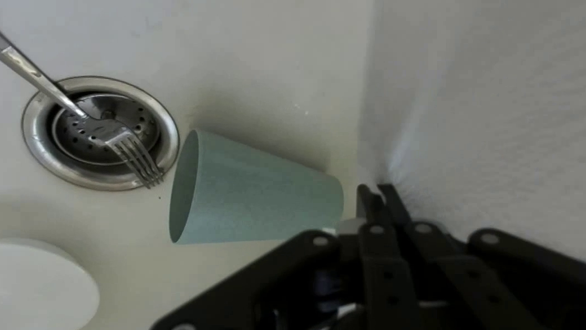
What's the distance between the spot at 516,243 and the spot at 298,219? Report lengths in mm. Around 226 mm, point to point.
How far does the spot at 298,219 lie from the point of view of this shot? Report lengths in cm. Around 33.1 cm.
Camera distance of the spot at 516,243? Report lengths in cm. 11.4 cm, roughly.
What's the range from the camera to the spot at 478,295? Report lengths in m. 0.087 m from the camera.
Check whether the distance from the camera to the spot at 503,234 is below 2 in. no
